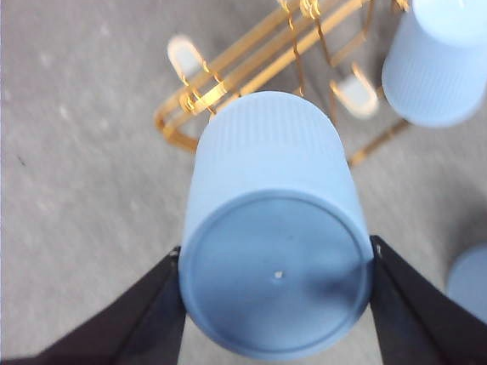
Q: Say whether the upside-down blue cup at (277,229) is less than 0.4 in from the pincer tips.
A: Nope.
